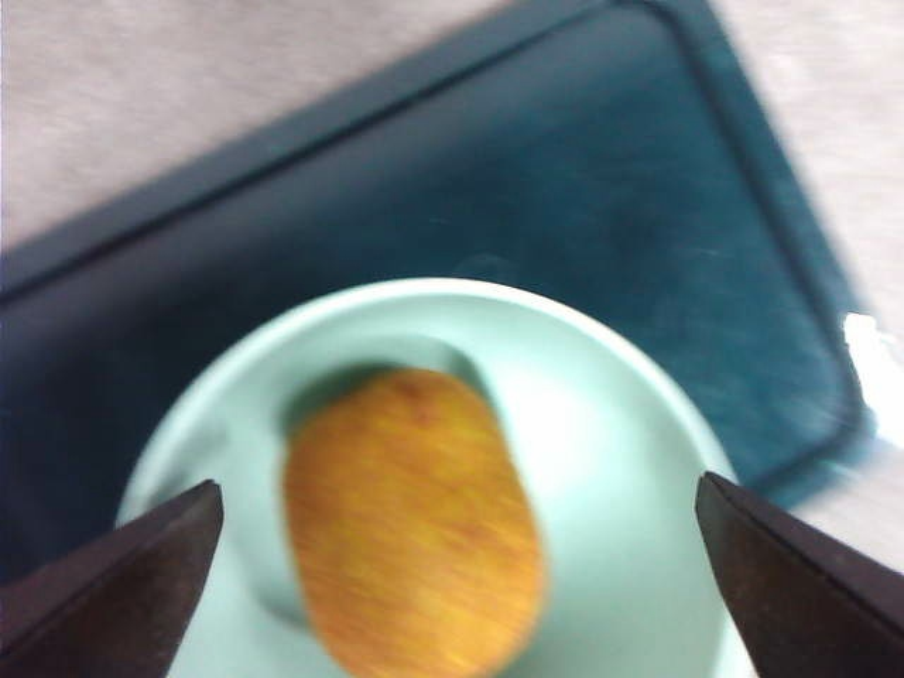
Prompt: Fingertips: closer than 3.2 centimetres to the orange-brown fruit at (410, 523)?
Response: Yes.

